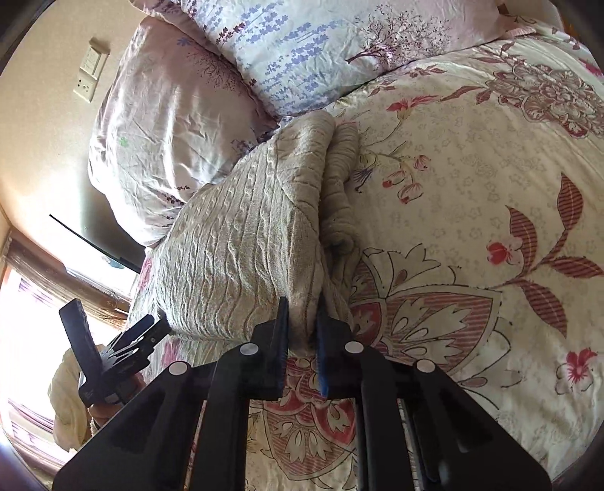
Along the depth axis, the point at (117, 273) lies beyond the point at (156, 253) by 147.5cm.
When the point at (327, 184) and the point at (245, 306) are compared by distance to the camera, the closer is the point at (245, 306).
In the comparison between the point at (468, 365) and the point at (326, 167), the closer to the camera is the point at (468, 365).
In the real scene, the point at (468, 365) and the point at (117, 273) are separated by 289.1cm, point to point.
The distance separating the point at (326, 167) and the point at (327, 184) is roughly 1.9cm.
